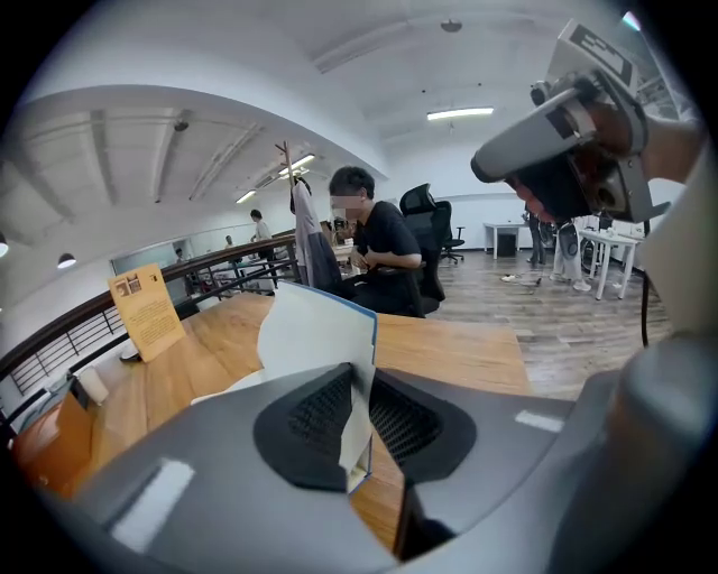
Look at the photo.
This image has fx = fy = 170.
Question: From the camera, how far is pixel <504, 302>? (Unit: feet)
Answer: Roughly 5.1 ft

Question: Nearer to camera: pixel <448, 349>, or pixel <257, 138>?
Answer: Pixel <448, 349>

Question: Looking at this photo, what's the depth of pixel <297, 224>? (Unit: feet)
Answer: Roughly 3.7 ft

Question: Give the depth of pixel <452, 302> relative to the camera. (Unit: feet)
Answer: Roughly 6.1 ft

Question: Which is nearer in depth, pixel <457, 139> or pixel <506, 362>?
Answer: Pixel <506, 362>

